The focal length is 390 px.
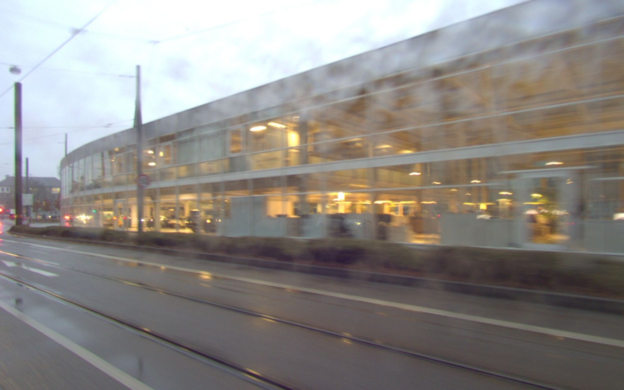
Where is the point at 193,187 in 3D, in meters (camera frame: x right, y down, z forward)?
(-6.82, -0.42, 21.83)

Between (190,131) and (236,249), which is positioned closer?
(236,249)

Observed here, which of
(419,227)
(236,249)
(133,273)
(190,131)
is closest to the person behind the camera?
(133,273)

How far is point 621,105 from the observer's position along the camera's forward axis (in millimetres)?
19763

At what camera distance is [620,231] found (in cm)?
1053

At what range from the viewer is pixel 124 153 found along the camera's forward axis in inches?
1137

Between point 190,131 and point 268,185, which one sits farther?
point 190,131

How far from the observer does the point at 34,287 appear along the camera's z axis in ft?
25.1

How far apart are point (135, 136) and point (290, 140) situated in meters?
12.0

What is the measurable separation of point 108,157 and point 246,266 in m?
25.5

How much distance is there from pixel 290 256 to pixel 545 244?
273 inches

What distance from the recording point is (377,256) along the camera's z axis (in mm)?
8784

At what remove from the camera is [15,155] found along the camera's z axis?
32.5m

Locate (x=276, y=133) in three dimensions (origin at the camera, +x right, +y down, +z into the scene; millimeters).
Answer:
(-1837, -3049, 19887)

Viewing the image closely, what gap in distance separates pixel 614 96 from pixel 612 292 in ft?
20.3

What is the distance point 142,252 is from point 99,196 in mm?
18210

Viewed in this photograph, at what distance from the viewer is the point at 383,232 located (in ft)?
57.1

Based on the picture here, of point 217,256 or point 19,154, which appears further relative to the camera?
point 19,154

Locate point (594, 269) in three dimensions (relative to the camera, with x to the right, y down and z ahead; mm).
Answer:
(4544, 1177, 6405)

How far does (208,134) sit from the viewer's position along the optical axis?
20.8m

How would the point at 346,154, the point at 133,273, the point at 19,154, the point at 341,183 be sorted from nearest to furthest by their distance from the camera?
the point at 133,273 → the point at 341,183 → the point at 346,154 → the point at 19,154

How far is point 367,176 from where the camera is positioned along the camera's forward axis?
14.3 metres

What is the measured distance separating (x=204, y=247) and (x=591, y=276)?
10.8 metres
